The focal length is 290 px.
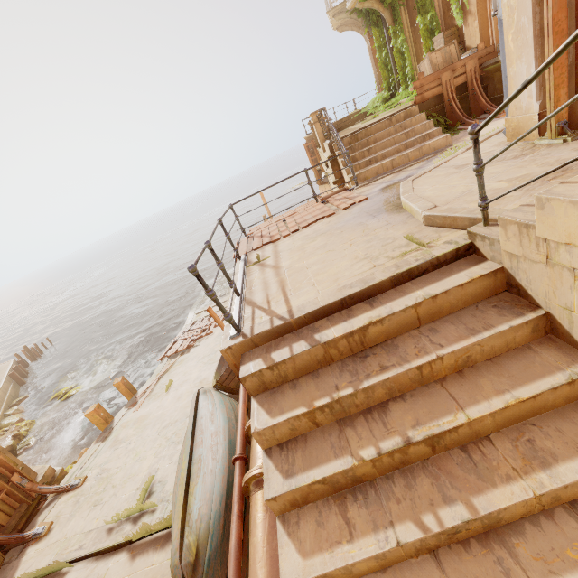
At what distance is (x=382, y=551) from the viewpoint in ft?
6.65

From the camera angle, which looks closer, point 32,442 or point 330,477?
point 330,477

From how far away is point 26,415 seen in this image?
1978 centimetres

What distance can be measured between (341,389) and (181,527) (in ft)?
11.4

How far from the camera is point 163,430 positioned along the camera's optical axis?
29.0 feet

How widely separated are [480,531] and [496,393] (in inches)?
38.8

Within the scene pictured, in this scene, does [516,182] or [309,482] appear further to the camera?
[516,182]

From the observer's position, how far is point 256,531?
3.54 metres

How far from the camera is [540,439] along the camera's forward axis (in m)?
2.21

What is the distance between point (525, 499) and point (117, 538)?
7.17m

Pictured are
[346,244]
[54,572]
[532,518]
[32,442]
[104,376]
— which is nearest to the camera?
[532,518]

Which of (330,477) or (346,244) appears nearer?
(330,477)

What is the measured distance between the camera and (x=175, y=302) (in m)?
30.3

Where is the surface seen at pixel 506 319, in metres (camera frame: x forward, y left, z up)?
(2.65, -1.99, -0.28)

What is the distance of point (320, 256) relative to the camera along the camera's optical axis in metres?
4.63

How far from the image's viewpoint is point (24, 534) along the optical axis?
675 cm

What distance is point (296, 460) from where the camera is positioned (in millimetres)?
2600

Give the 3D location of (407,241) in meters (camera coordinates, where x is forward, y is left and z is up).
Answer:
(3.82, -1.57, 0.63)

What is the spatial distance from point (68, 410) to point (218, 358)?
1312 cm

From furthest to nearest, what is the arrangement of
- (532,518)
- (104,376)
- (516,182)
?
(104,376) → (516,182) → (532,518)

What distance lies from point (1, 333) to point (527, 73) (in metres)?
89.5

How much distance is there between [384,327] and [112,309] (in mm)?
44489

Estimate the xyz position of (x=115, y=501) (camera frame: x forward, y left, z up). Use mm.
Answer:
(6773, 4075, -4985)
